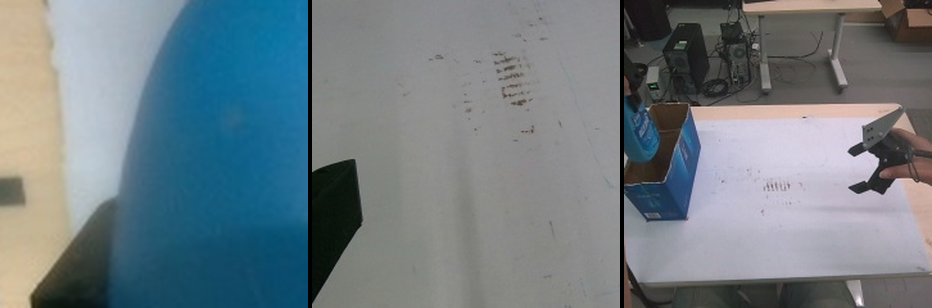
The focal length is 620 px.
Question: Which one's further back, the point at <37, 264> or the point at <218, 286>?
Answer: point at <37, 264>

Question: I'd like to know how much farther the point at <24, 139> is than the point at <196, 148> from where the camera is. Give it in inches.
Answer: 15.7

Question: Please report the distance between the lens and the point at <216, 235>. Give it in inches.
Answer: 2.7

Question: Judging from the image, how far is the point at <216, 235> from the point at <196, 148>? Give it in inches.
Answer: 0.4

